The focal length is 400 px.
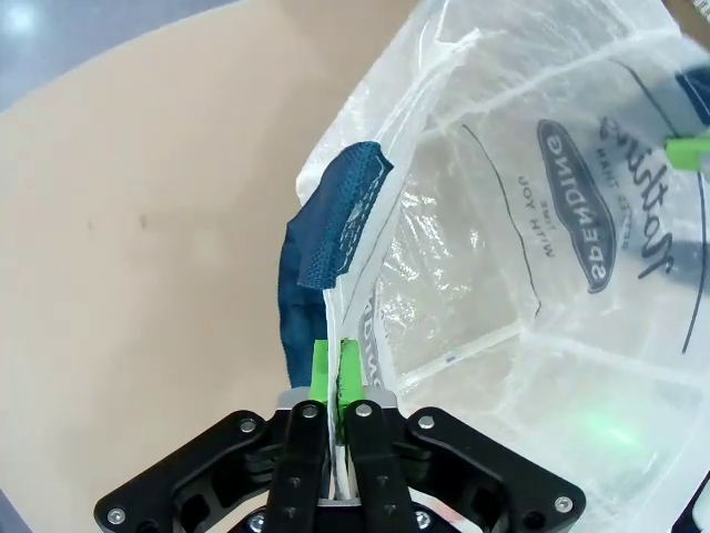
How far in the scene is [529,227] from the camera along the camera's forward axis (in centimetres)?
26.0

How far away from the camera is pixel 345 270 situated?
0.13 metres

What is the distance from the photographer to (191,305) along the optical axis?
35.8 centimetres

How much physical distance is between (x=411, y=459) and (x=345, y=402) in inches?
1.01

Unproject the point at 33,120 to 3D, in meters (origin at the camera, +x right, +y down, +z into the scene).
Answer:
(-0.357, -0.180, 0.301)

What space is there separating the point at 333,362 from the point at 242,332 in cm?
26.5

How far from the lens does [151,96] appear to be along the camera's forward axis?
0.33 metres

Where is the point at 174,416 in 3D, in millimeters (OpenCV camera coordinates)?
(-189, 130, 358)

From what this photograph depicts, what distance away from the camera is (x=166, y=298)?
1.155 ft

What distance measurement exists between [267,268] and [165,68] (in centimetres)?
23.8

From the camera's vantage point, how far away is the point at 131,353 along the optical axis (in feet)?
1.14

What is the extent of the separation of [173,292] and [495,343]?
29.3 cm

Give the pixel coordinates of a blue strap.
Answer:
[323,238]

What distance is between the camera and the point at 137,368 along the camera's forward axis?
348 millimetres

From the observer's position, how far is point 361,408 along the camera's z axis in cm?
11.0
